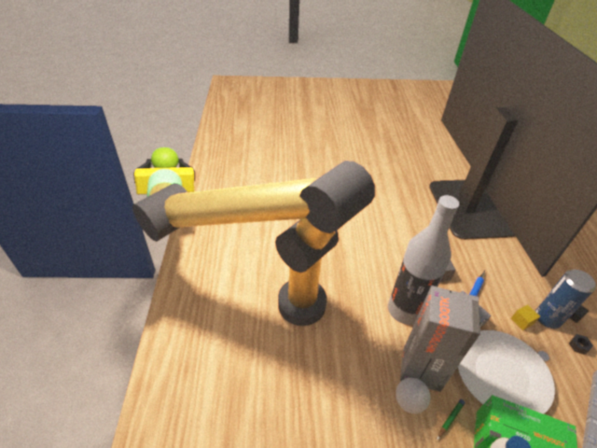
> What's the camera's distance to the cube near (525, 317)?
Around 82 centimeters.
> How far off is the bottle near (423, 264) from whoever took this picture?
Around 71 centimeters.
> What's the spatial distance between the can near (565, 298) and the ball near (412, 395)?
Around 36 centimeters.
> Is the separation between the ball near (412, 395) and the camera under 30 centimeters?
No.
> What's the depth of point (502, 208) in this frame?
Around 95 centimeters.
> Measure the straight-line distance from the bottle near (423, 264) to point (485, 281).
Around 30 centimeters.
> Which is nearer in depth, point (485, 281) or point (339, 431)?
Point (339, 431).
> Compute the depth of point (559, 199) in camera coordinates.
Around 77 centimeters.
